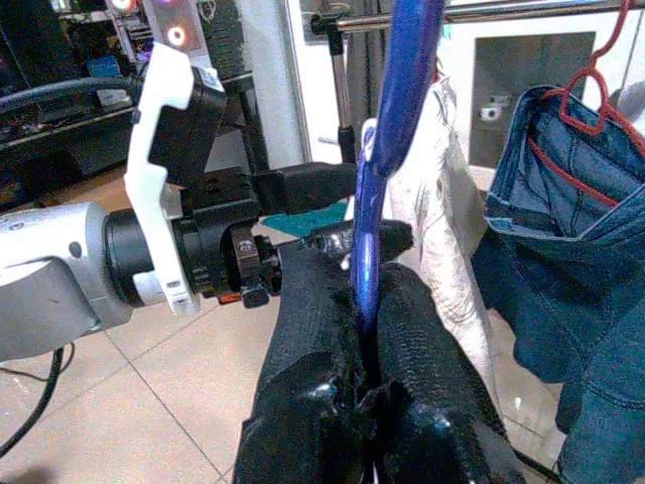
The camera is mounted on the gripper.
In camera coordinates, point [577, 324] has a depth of 51.9cm.
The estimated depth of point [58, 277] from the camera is 16.8cm.
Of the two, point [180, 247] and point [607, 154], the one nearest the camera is point [180, 247].
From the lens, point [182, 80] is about 13.6cm away.
